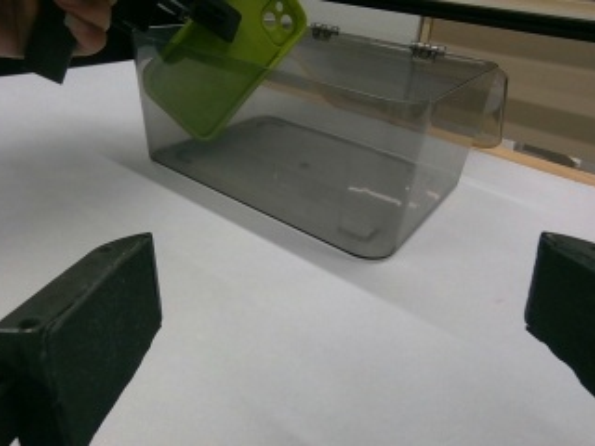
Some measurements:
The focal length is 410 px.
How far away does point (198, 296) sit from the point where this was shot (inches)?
I'd say 8.3 in.

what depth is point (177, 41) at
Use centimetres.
Roughly 31.7 cm from the viewpoint.

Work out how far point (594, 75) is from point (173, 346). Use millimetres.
About 1411 mm apart.

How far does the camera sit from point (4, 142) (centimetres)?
I'd say 34.8 cm.

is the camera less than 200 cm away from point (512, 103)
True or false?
true

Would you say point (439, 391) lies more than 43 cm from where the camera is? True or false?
false

